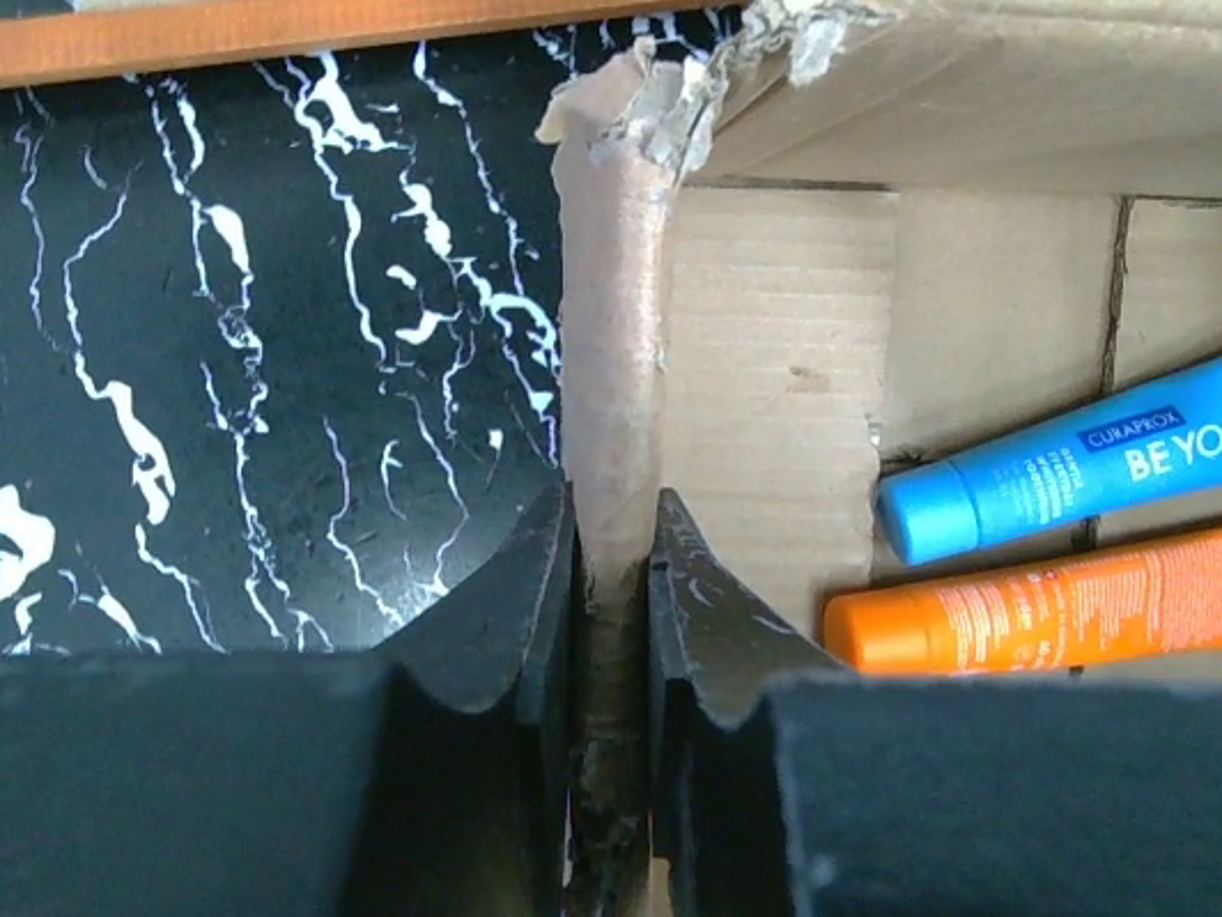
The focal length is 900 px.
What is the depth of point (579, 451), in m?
0.106
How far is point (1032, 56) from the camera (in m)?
0.109
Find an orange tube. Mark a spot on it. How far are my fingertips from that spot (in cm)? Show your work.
Where the fingertips would meet: pixel (609, 511), depth ≈ 14.9 cm
Orange tube: pixel (1172, 594), depth ≈ 28.2 cm
Forward = object depth − fingertip depth = 28.2 − 14.9 = 13.3 cm
Right of the fingertips ≈ 17.7 cm
Down from the fingertips ≈ 4.4 cm
Straight-line distance = √(forward² + right² + down²) = √(13.3² + 17.7² + 4.4²) = 22.6 cm
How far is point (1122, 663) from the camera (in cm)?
28.9
